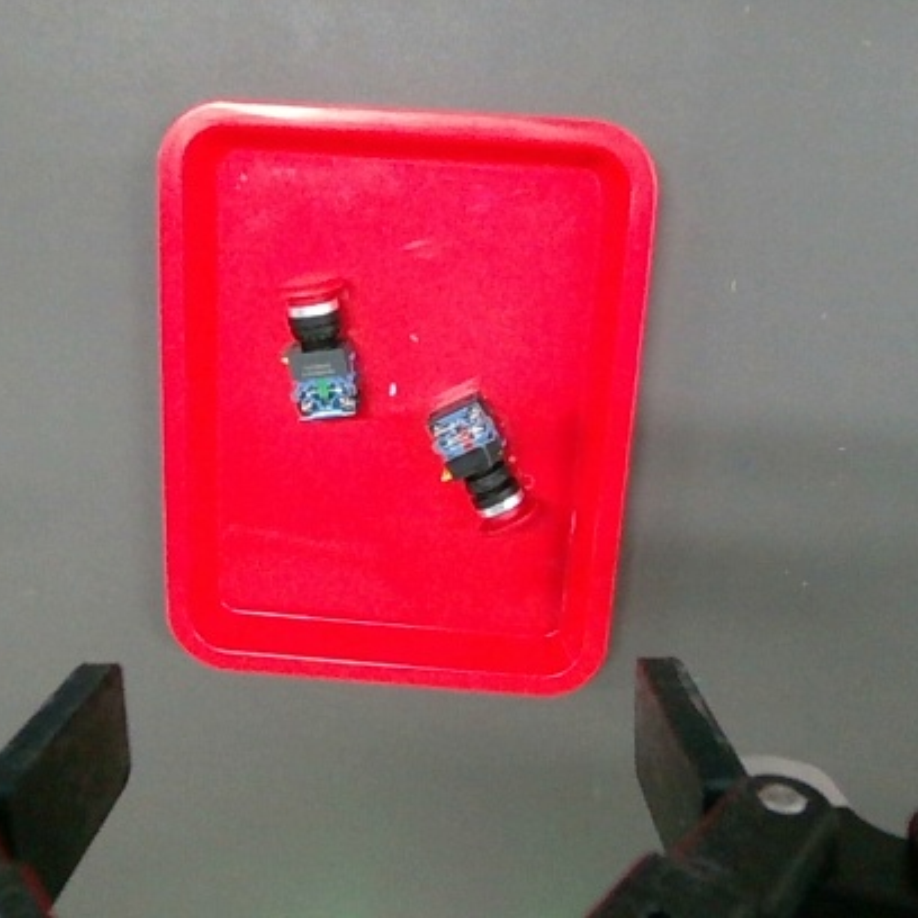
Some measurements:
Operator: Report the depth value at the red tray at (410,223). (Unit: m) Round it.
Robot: About 0.49 meters
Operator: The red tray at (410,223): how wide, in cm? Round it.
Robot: About 27 centimeters
